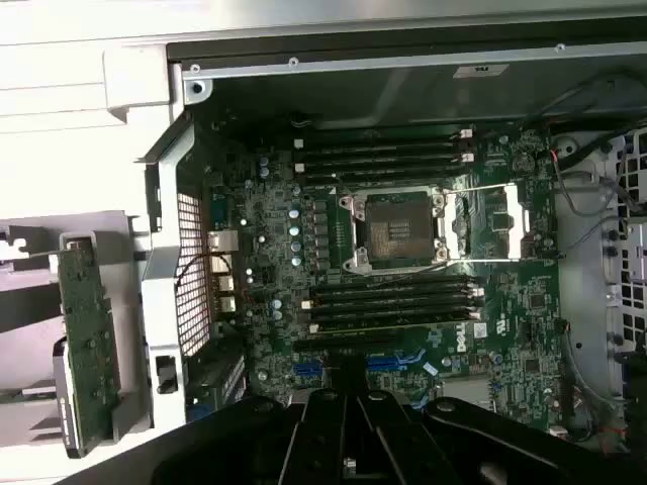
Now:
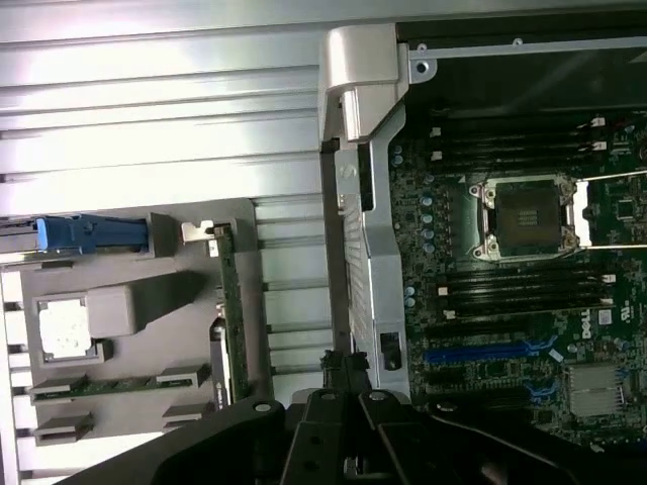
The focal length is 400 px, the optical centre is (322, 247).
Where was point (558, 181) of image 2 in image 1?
[430, 192]
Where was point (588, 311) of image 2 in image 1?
[463, 325]
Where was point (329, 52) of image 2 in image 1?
[105, 71]
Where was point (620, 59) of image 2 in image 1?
[434, 75]
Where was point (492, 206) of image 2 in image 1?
[362, 218]
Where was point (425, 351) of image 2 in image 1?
[295, 364]
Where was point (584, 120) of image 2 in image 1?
[455, 131]
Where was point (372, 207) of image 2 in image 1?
[160, 229]
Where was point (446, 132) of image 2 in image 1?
[314, 144]
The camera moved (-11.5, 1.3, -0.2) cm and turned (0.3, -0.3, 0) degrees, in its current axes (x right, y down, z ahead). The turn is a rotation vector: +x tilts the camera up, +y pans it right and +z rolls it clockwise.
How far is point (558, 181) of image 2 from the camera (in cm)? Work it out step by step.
Same point in image 1: (430, 192)
Lens distortion: small
Corrected for the turn = (430, 192) rotated by (-0.3, 0.3, 0) degrees = (432, 194)
Shift in x = 432 - 558 = -126 px
Pixels from centre = 432 - 322 = 110 px
Depth = (focal length × move right - pixels from centre × move ahead) / shift = (400 × (-11.5) - 110 × (-0.2)) / (-126) = (-4600 - (-22)) / (-126) = -4578 / (-126) = 36.3 cm
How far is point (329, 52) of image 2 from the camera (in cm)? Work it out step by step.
Same point in image 1: (105, 71)
Lens distortion: small
Corrected for the turn = (105, 71) rotated by (-0.3, 0.3, 0) degrees = (108, 74)
Shift in x = 108 - 329 = -221 px
Pixels from centre = 108 - 322 = -214 px
Depth = (focal length × move right - pixels from centre × move ahead) / shift = (400 × (-11.5) - (-214) × (-0.2)) / (-221) = (-4600 - 42.8) / (-221) = -4642.8 / (-221) = 21.0 cm
